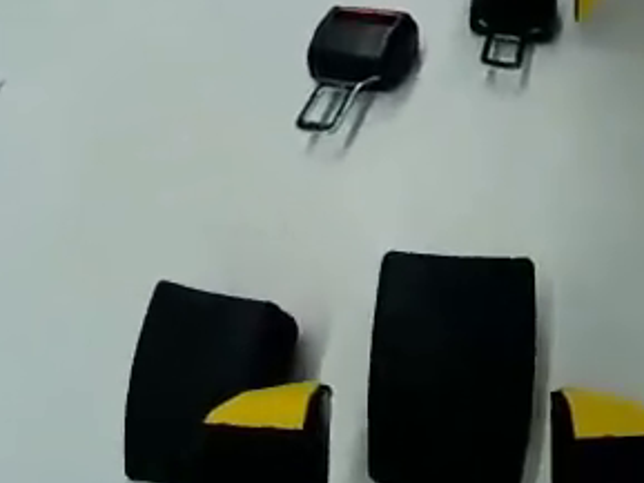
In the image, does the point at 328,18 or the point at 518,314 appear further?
the point at 328,18

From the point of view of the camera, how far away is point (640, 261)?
15.5cm

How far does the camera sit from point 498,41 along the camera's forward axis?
0.757 ft

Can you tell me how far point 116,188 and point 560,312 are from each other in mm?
216

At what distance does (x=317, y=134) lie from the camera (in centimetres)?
22.3

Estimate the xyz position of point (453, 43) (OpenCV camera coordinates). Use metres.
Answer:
(0.072, -0.111, 0.241)

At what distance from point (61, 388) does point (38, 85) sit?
0.250 m

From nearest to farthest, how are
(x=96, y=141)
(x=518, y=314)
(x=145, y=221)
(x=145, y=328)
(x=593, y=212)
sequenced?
(x=518, y=314)
(x=145, y=328)
(x=593, y=212)
(x=145, y=221)
(x=96, y=141)

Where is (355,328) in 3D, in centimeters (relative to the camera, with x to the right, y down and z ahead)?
(1.1, 3.2, 17.1)

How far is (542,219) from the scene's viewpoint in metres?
0.176

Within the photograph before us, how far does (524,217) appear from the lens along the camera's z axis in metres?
0.178

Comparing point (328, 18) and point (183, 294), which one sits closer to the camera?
point (183, 294)

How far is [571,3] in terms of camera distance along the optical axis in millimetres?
246

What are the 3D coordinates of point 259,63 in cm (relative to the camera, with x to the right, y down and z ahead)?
(-4.0, -10.2, 26.3)

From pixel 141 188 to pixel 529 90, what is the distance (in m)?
0.204

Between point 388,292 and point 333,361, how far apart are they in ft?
0.133

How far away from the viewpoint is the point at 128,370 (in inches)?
7.08

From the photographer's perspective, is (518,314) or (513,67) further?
(513,67)

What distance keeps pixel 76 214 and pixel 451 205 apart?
191 mm

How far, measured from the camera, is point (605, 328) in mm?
147

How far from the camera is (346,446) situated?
0.491ft

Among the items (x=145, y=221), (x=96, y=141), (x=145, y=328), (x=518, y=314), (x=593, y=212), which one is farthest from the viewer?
(x=96, y=141)
